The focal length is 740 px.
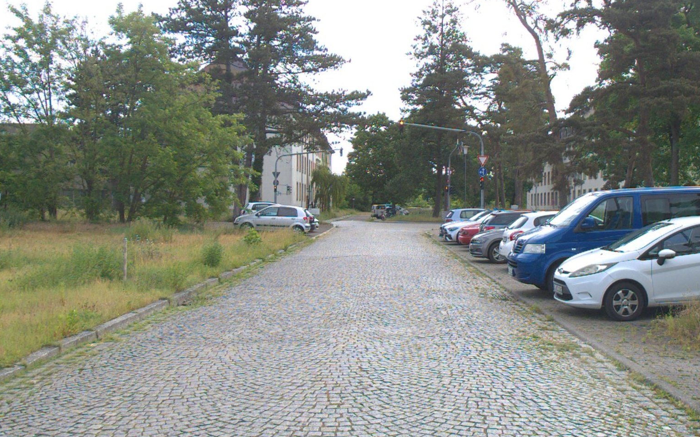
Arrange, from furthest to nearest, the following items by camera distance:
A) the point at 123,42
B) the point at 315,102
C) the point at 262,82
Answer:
the point at 315,102 > the point at 262,82 > the point at 123,42

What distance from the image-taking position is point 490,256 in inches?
857

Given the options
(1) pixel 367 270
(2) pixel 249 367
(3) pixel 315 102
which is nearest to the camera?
(2) pixel 249 367

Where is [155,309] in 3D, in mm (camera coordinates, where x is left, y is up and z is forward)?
(2939, -1307, 11449)

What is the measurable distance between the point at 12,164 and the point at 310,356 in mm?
30884

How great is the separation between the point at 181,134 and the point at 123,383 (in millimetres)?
27682

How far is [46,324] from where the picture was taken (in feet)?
30.6

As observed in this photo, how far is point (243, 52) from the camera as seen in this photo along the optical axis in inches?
2106

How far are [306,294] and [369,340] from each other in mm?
4660

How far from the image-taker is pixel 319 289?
14.1 meters

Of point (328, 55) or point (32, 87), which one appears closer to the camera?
point (32, 87)

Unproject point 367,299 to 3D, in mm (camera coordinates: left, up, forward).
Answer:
(-302, -1310, 12662)

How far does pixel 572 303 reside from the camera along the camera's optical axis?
1122 cm

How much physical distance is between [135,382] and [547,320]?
21.3ft

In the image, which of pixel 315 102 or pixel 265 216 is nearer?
pixel 265 216

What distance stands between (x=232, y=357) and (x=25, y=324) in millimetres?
3068

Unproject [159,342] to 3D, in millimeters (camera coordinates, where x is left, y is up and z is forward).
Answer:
(2262, -1408, 8969)

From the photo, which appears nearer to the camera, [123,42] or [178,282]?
[178,282]

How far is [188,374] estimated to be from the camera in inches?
280

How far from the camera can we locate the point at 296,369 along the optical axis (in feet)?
23.2

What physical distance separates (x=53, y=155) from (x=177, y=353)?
3104cm

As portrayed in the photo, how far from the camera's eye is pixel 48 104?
117 ft

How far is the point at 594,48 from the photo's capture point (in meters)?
36.0
